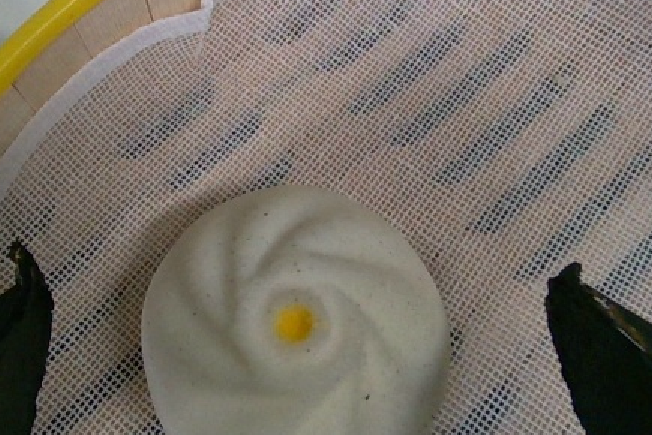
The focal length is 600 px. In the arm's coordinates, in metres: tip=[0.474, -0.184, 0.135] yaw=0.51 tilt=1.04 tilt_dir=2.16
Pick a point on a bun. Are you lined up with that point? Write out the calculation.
Bun: at (293, 363)
Where the gripper would land if it went straight down: (290, 295)
Error right in the picture: about 0.000 m
Error up in the picture: about -0.013 m
Picture right, in the arm's axes = (cos(yaw), sin(yaw)) = (cos(0.51), sin(0.51)) = (0.873, 0.488)
Picture up, in the arm's axes = (-sin(yaw), cos(yaw)) = (-0.488, 0.873)
Move = error right * picture right + error up * picture up = 0.000 * (0.873, 0.488) + (-0.013) * (-0.488, 0.873) = (0.006, -0.011) m
Goal = tip + move = (0.474, -0.184) + (0.006, -0.011) = (0.480, -0.195) m
Length of the move = sqrt(0.006^2 + (-0.011)^2) = 0.013 m
Lined up (within 0.02 m)? 0.013 < 0.02, so yes
